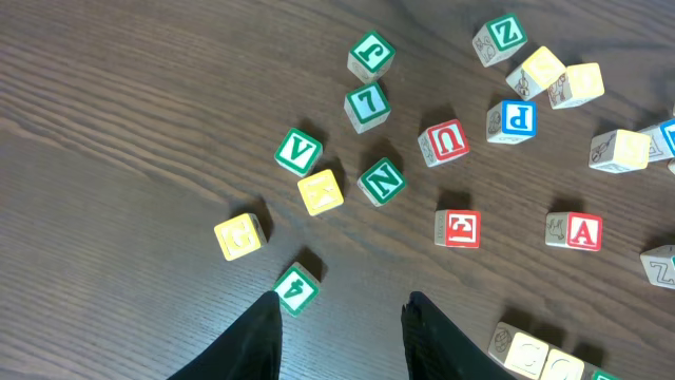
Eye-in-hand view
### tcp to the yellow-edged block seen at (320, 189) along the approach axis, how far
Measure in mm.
182 mm ahead.

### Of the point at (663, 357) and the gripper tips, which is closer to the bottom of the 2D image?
The point at (663, 357) is closer to the bottom edge than the gripper tips.

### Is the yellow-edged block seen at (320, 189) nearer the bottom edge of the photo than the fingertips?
No.

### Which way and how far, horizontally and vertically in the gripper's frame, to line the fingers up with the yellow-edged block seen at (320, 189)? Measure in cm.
Go 1.6 cm to the left and 5.1 cm down.

